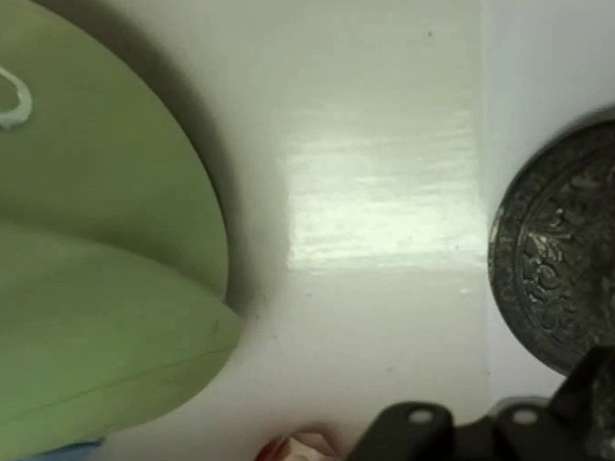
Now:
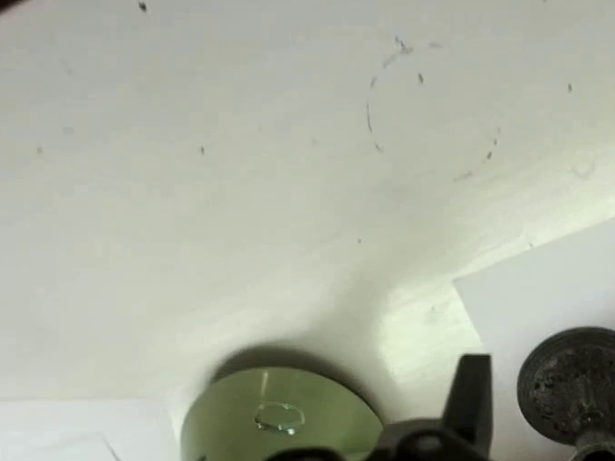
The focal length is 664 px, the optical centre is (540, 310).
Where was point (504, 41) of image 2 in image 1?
out of view
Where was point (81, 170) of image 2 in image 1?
out of view
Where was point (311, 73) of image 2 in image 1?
out of view
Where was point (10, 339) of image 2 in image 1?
out of view
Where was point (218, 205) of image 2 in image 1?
out of view
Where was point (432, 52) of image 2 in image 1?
out of view
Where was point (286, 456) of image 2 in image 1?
on the gripper
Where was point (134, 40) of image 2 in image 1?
out of view
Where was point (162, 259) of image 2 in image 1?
out of view
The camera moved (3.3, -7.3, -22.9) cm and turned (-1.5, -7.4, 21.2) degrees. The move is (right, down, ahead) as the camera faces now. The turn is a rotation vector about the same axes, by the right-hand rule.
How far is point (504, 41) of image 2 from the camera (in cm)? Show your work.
In image 1: out of view, so can't triangulate
Depth by eye ≈ 36.0 cm
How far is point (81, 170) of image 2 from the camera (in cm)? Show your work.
In image 1: out of view, so can't triangulate
Depth by eye ≈ 37.8 cm
